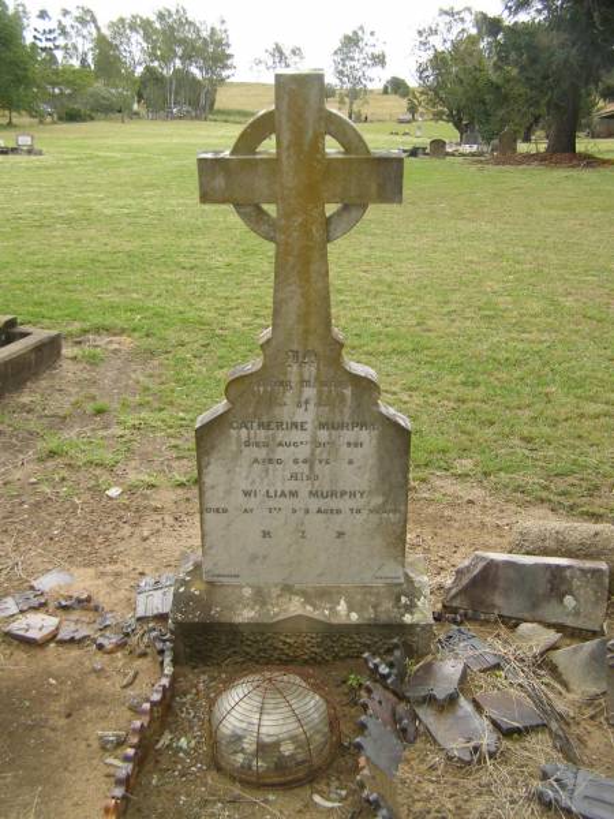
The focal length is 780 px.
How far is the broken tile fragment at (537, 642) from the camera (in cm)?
429.3
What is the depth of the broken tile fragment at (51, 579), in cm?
502.0
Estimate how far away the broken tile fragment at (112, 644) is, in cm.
435.2
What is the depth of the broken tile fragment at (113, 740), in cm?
367.6
